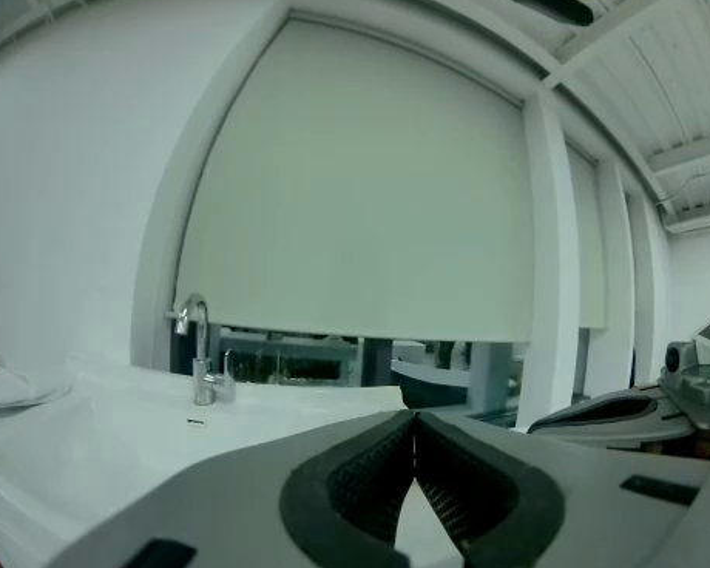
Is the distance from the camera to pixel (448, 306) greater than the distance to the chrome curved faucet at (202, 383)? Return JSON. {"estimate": true}
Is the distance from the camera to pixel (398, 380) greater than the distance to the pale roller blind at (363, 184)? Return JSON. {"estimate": true}
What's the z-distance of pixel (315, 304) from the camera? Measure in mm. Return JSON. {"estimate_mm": 811}
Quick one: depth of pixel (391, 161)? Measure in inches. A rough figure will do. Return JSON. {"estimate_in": 35}
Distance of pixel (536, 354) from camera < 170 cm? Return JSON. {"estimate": true}
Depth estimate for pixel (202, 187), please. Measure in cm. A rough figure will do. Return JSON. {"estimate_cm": 78}
